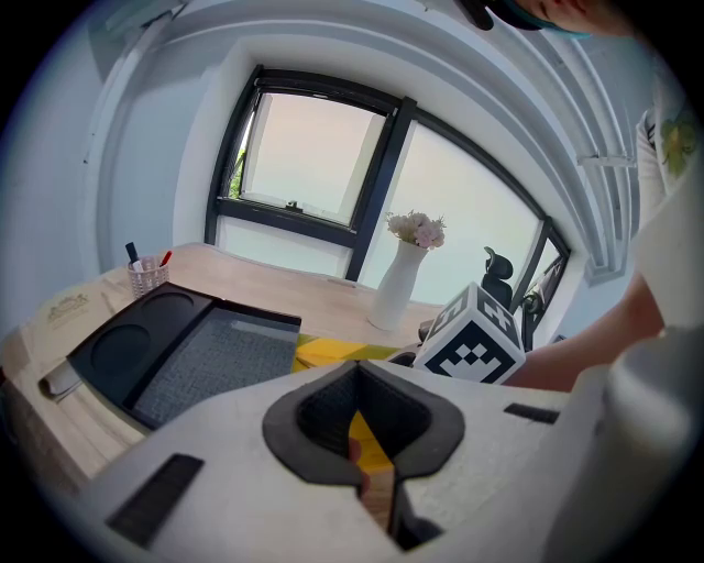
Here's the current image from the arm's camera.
Query: How far away from the viewer does the spot at column 424, row 147 sit? In m, please.
Result: 0.833
Query: Which is the far one, the spot at column 493, row 213 or the spot at column 419, row 253?
Result: spot at column 493, row 213
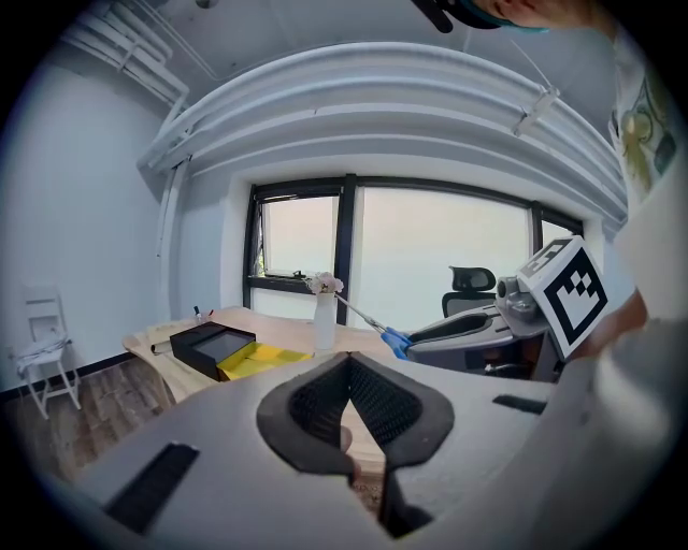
Query: How far away from the viewer does the spot at column 276, row 239 sit? In m, please.
Result: 1.493
